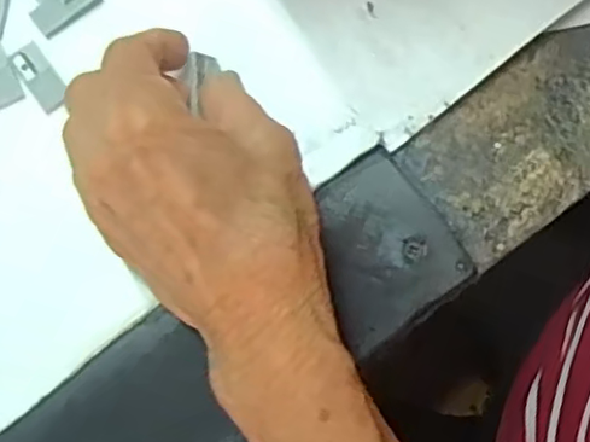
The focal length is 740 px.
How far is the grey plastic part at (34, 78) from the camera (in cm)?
29.2
